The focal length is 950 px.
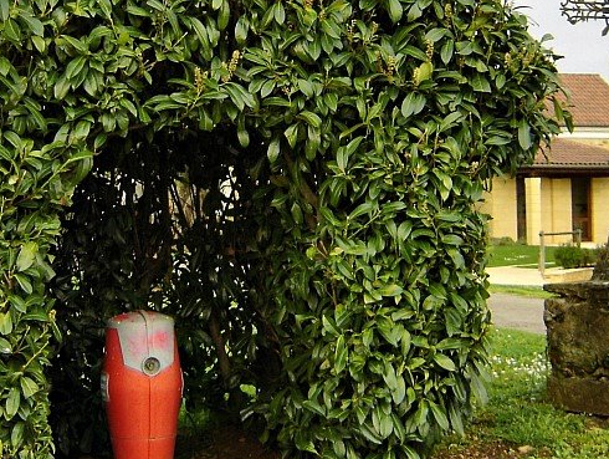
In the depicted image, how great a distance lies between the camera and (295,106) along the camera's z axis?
16.2 ft

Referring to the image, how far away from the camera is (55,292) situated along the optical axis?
6.05 meters

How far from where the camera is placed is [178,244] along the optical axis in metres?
6.48

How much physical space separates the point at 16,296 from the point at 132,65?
1262 millimetres

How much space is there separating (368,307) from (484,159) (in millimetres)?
1127

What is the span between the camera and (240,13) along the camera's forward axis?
4968 millimetres

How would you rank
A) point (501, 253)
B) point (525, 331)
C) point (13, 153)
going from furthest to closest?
point (501, 253)
point (525, 331)
point (13, 153)

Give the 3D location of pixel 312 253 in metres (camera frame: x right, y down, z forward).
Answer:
(0.04, 0.12, 5.22)

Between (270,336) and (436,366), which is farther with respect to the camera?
(270,336)

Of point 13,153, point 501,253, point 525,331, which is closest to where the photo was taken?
point 13,153

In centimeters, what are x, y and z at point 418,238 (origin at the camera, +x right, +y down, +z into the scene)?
(62, 4, 527)

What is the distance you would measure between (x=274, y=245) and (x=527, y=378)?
157 inches

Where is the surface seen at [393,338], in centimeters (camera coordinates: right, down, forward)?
(47, 57, 516)

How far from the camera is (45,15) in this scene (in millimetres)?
4518

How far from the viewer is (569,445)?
654 centimetres

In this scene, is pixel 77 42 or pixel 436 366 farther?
pixel 436 366

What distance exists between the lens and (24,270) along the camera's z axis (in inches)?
179

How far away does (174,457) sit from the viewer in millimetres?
6526

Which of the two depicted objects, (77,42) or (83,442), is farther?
(83,442)

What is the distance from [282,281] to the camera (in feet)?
18.5

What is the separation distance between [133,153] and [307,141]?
5.50ft

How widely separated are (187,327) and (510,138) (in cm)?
251

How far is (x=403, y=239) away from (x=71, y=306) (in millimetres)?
2296
